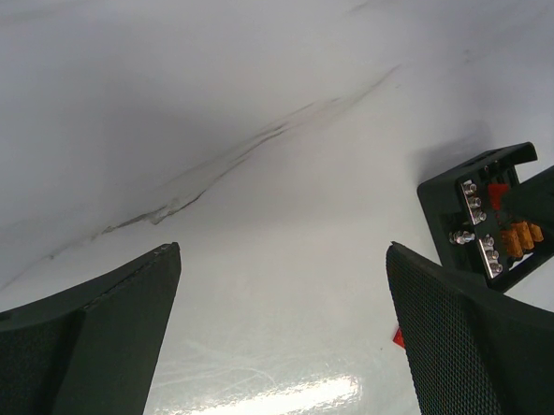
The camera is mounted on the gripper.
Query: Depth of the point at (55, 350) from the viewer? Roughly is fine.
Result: 0.08m
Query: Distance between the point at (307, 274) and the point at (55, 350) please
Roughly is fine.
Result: 0.16m
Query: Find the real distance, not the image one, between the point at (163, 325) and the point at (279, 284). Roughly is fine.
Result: 0.09m
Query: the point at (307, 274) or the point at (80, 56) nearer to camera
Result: The point at (80, 56)
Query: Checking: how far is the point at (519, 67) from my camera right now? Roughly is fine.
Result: 0.30m
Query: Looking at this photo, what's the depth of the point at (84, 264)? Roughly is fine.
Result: 0.18m
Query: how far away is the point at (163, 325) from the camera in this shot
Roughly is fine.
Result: 0.14m
